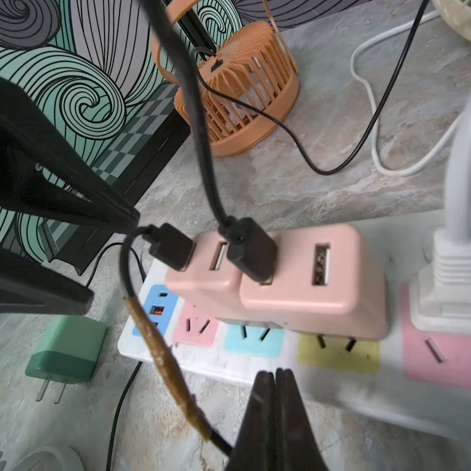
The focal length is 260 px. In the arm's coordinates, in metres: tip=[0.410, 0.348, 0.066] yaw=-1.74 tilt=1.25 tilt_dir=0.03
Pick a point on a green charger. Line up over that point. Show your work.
Green charger: at (65, 357)
Going straight down, the gripper lands at: (327, 412)
Gap right in the image ≈ -0.212 m
Gap up in the image ≈ 0.048 m
Image right, in the arm's axes = (cos(yaw), sin(yaw)) = (cos(-1.74), sin(-1.74)) = (-0.168, -0.986)
Image up, in the arm's axes = (-sin(yaw), cos(yaw)) = (0.986, -0.168)
Move = gap right · image right + gap up · image up = -0.212 · (-0.168, -0.986) + 0.048 · (0.986, -0.168) = (0.083, 0.201) m
Goal = tip + move = (0.410, 0.348) + (0.083, 0.201) = (0.493, 0.549) m
Distance to move = √(0.083² + 0.201²) = 0.217 m
Lined up to begin with (within 0.02 m)? 0.217 ≥ 0.02, so no
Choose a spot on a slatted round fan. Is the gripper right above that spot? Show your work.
Slatted round fan: at (251, 71)
Going straight down, the gripper lands at: (327, 412)
Gap right in the image ≈ -0.014 m
Gap up in the image ≈ 0.264 m
Image right, in the arm's axes = (cos(yaw), sin(yaw)) = (cos(-1.74), sin(-1.74)) = (-0.168, -0.986)
Image up, in the arm's axes = (-sin(yaw), cos(yaw)) = (0.986, -0.168)
Move = gap right · image right + gap up · image up = -0.014 · (-0.168, -0.986) + 0.264 · (0.986, -0.168) = (0.263, -0.031) m
Goal = tip + move = (0.410, 0.348) + (0.263, -0.031) = (0.673, 0.317) m
Distance to move = √(0.263² + (-0.031)²) = 0.265 m
Lined up (within 0.02 m)? 0.265 ≥ 0.02, so no
